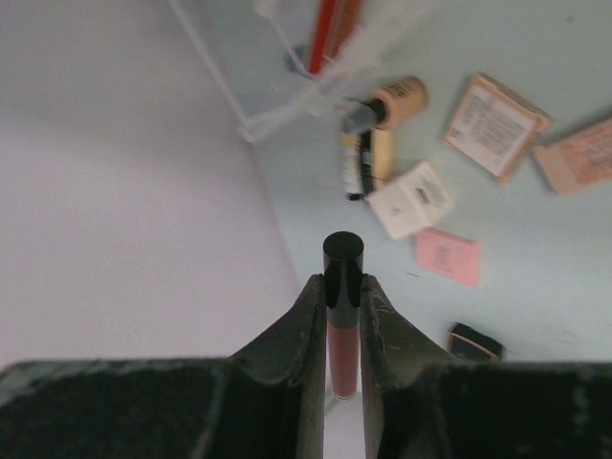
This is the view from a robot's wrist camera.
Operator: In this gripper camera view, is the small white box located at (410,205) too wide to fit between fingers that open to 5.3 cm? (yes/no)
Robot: Yes
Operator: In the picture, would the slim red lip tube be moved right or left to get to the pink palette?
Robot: right
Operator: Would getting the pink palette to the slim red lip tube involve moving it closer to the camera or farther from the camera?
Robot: closer
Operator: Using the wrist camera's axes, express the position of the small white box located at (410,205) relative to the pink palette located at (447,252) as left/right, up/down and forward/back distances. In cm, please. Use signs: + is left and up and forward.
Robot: [4.7, 4.9, -4.7]
